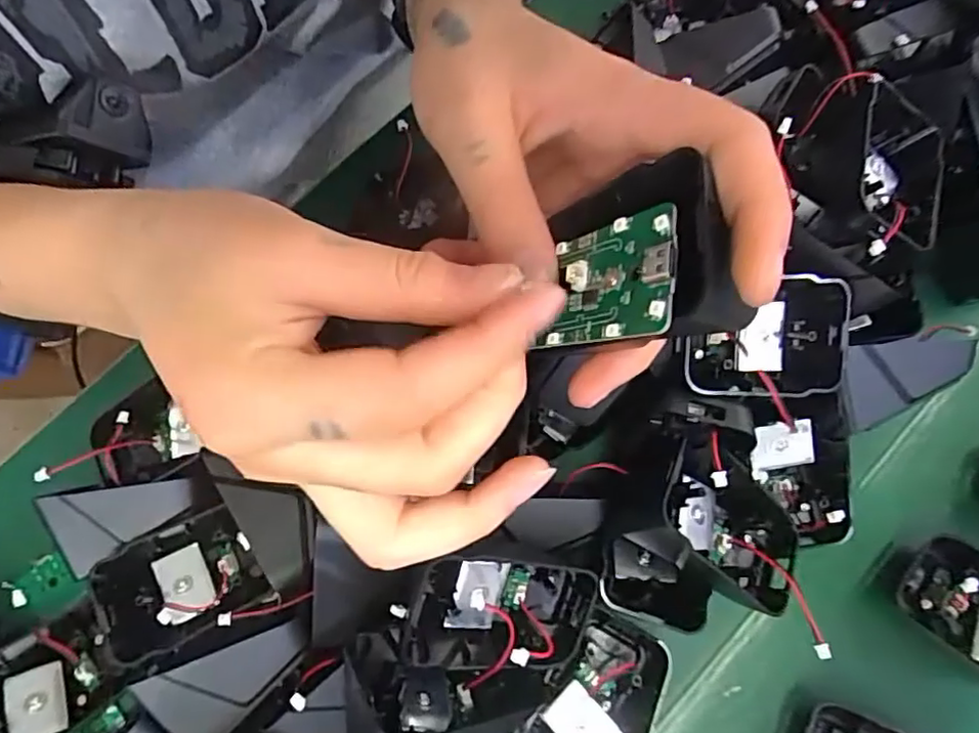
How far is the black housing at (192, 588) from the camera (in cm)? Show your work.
Endpoints: (99, 646), (257, 563)
Actual span ≈ 7.4 cm
Span in the image = √((257 - 99)² + (646 - 563)²) = 178 px
Focal length ≈ 630 px
Depth = focal length · actual span / span in the image = 630 · 7.4 / 178 = 26.2 cm
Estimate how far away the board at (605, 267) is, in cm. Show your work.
Endpoints: (673, 204), (532, 349)
Actual span ≈ 5.2 cm
Span in the image = √((673 - 532)² + (349 - 204)²) = 202 px
Depth = focal length · actual span / span in the image = 630 · 5.2 / 202 = 16.2 cm
